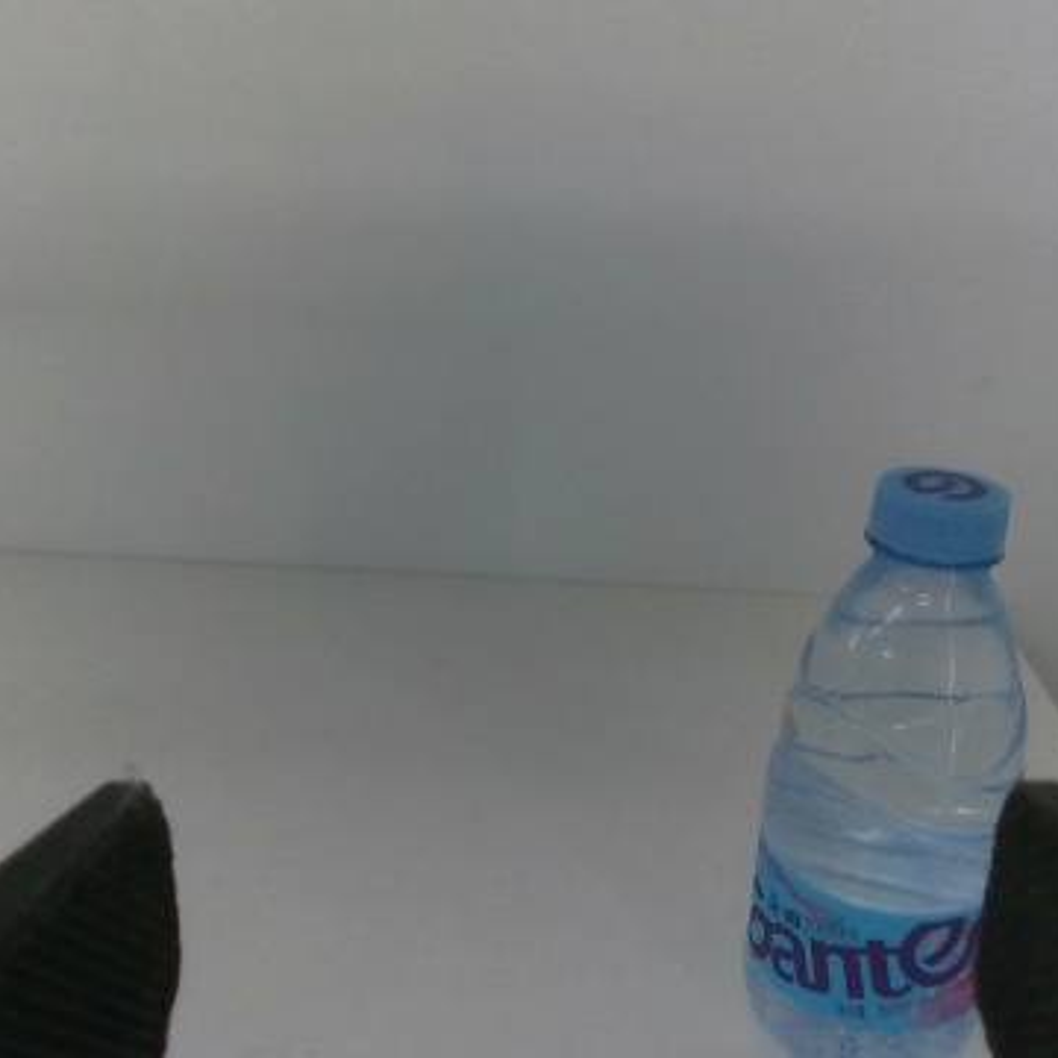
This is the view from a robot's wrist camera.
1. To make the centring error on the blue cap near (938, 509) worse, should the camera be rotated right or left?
Left.
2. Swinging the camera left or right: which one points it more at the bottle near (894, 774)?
Right.
